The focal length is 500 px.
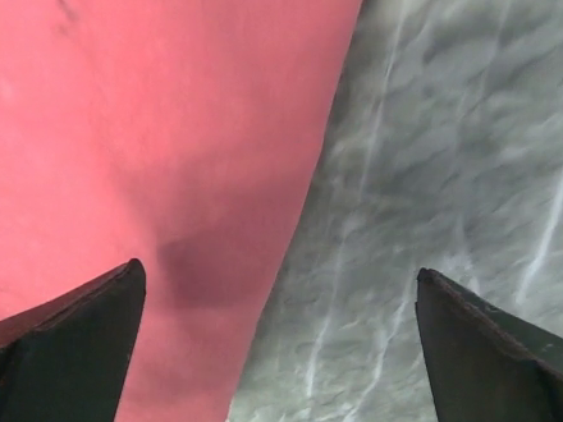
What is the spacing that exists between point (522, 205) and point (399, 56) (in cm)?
7.6

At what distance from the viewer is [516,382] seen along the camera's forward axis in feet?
0.260

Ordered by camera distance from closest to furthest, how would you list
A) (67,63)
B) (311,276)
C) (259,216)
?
(67,63) < (259,216) < (311,276)

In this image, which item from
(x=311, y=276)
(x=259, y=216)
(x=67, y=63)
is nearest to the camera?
(x=67, y=63)

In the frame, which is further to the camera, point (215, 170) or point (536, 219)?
point (536, 219)

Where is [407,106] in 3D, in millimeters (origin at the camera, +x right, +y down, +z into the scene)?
(46, -38, 181)

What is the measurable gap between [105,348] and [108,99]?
3.04 inches

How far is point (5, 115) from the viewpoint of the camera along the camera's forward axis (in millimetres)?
161

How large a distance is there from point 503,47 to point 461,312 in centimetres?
11.2

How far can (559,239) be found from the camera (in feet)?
0.649

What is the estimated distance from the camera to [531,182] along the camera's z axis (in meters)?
0.190

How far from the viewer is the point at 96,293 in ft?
0.395

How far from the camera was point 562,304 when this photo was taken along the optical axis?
20.7 cm

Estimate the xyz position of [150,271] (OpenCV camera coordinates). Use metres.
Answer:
(-0.046, 0.021, 0.177)

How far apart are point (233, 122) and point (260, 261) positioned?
5.1 cm

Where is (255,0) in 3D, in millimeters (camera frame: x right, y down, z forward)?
(-8, -64, 152)

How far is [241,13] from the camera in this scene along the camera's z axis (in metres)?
0.153

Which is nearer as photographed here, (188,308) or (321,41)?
(321,41)

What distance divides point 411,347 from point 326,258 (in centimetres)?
5.6

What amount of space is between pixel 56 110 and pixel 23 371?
9.7 cm

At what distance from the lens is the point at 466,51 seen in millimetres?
175

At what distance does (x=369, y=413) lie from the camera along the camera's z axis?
221 millimetres

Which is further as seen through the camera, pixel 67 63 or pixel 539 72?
pixel 539 72
